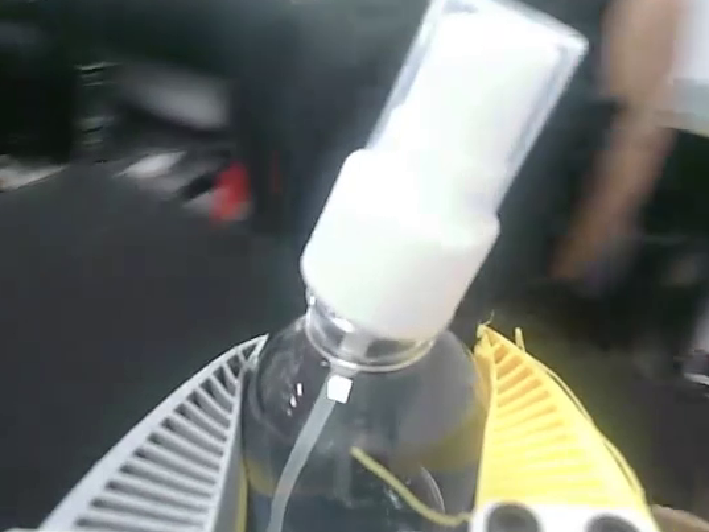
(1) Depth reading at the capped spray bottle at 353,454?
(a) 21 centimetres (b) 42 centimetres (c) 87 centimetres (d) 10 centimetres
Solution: d
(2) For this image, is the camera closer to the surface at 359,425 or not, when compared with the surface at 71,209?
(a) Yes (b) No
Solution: a
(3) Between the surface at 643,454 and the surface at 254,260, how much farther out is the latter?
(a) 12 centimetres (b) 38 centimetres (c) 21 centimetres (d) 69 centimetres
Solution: a
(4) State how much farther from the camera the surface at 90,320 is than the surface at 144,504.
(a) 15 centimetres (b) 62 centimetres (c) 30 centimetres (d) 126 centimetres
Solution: c
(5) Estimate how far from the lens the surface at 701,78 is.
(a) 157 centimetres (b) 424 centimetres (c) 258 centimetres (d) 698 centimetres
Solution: a
